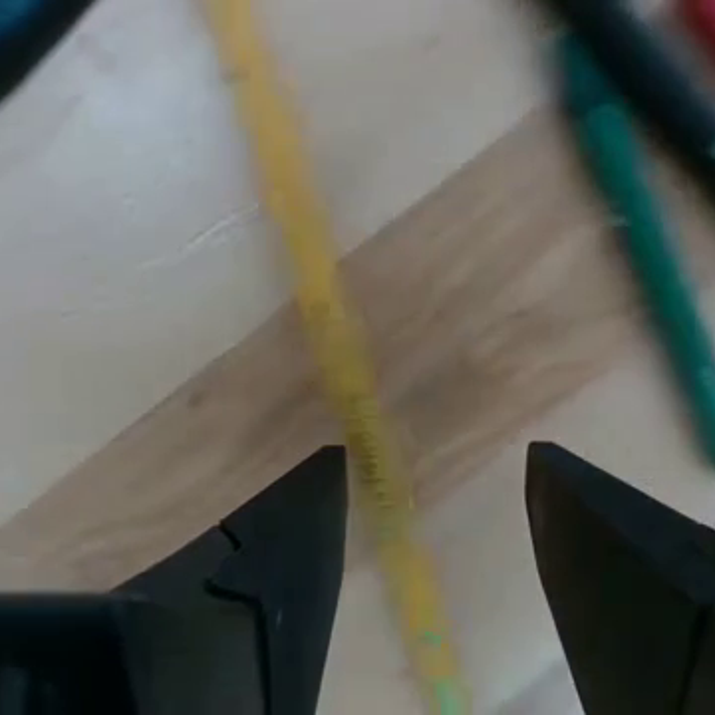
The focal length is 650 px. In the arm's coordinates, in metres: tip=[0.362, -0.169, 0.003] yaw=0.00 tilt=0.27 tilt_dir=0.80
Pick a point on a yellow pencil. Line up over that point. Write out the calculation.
Yellow pencil: at (318, 320)
Spot straight below the gripper: (426, 459)
Offset right in the image ≈ -0.019 m
Offset up in the image ≈ 0.026 m
Image right, in the arm's axes = (cos(yaw), sin(yaw)) = (cos(0.00), sin(0.00)) = (1.000, 0.000)
Image up, in the arm's axes = (-sin(yaw), cos(yaw)) = (0.000, 1.000)
Move = offset right * image right + offset up * image up = -0.019 * (1.000, 0.000) + 0.026 * (0.000, 1.000) = (-0.019, 0.026) m
New position = tip + move = (0.362, -0.169) + (-0.019, 0.026) = (0.343, -0.143) m
Length of the move = sqrt((-0.019)^2 + 0.026^2) = 0.032 m
Lined up to begin with (within 0.02 m)? 0.032 >= 0.02, so no
